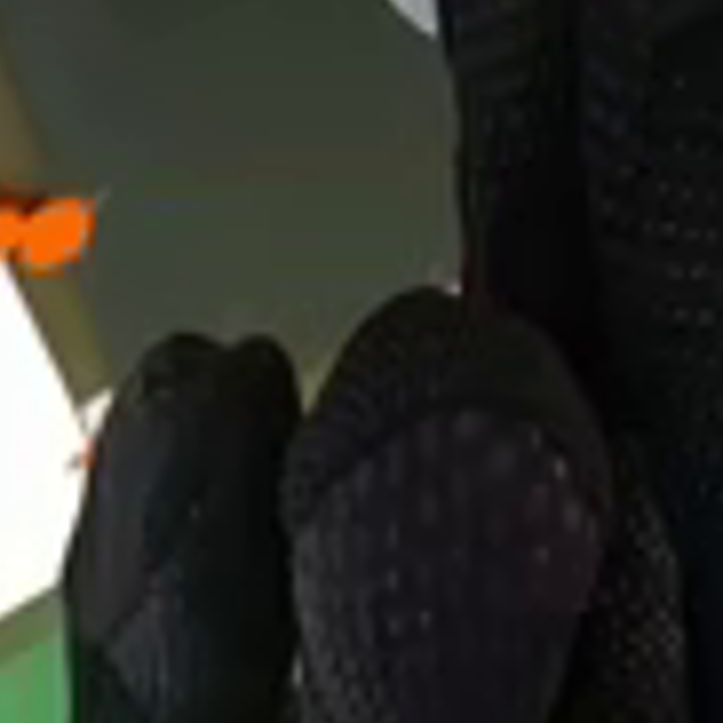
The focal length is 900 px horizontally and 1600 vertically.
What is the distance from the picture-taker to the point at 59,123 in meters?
0.17

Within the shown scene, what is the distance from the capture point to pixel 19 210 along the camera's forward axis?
18.9cm

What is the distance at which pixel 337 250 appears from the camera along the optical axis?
261 mm

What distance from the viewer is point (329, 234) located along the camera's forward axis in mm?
253
